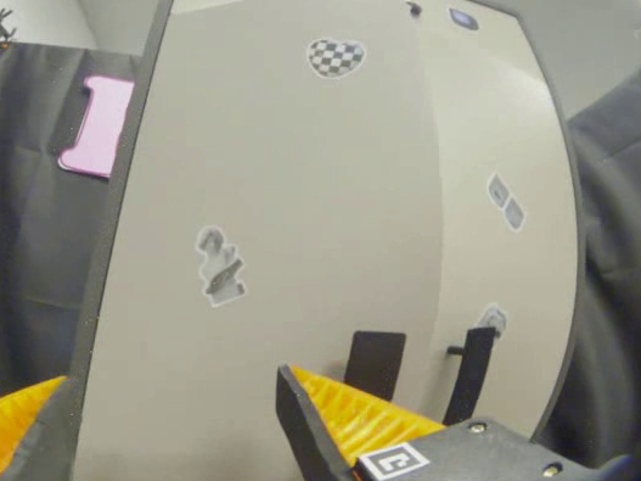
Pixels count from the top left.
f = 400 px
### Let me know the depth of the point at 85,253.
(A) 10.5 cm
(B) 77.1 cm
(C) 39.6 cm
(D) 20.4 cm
(B)

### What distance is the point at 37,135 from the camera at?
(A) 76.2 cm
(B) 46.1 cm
(A)

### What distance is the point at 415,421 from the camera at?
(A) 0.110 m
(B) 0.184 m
(A)

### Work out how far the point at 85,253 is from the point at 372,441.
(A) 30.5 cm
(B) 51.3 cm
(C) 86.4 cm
(C)

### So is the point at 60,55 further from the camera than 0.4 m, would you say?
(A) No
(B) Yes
(B)

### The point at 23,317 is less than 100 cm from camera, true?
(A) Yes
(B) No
(A)

